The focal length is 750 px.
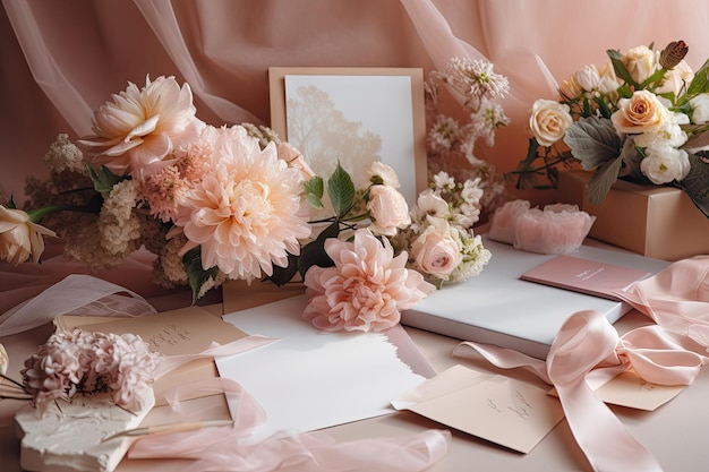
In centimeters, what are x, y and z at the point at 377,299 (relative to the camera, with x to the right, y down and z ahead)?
(3, 7, 88)

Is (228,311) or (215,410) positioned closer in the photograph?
(215,410)

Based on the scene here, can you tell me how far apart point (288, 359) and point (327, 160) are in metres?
0.41

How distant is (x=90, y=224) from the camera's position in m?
0.91

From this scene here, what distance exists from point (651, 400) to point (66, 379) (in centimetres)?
54

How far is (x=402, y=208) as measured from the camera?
94 cm

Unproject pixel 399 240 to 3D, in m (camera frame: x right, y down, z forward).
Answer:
(0.06, 0.01, 1.00)

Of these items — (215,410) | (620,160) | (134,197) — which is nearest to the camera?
(215,410)

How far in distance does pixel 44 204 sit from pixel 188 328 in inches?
9.3

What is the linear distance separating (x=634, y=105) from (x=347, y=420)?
0.67 metres

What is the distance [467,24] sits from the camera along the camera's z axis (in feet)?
4.08

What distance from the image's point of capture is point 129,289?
109 cm

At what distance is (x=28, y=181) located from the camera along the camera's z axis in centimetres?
92

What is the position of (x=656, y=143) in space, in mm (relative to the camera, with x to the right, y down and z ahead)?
(435, -134, 1089)

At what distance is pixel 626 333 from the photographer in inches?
33.3

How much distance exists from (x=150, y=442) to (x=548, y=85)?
0.89m

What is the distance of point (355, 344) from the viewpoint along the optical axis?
864 mm

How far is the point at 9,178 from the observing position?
3.84 ft

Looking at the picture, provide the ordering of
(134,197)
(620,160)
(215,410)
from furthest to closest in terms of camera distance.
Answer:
(620,160)
(134,197)
(215,410)

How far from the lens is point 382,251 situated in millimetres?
885

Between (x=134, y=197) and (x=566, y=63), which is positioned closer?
(x=134, y=197)

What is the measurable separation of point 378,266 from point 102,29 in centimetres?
59
